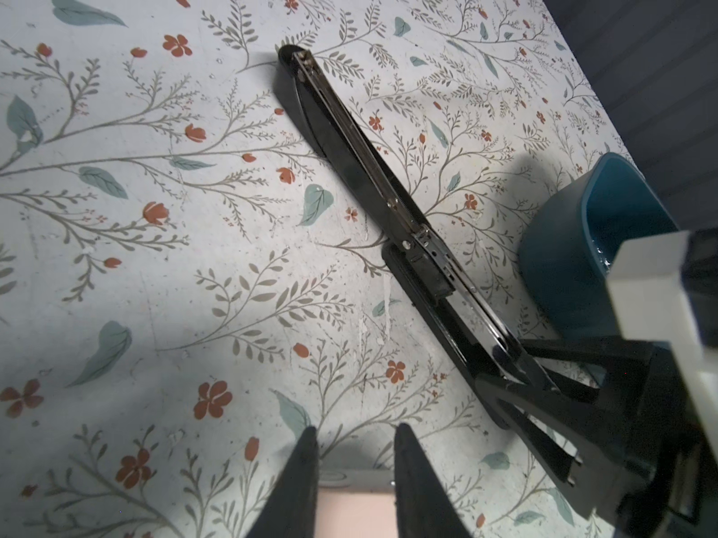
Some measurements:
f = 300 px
(1) What's the distance from my viewpoint to the point at (116, 122)? In millimetres, please. A rough figure will do.
Solution: 161
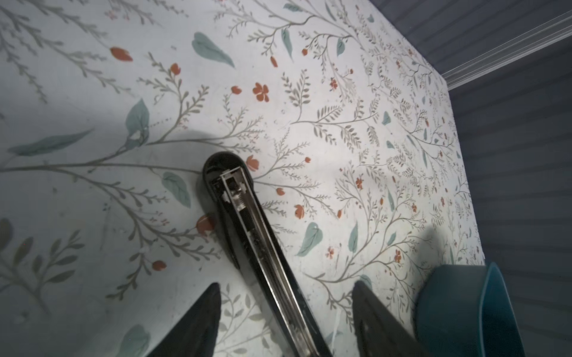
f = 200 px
(2) What's the distance from my viewpoint to the point at (95, 20)? In millimetres, please. A rough figure will do.
Solution: 112
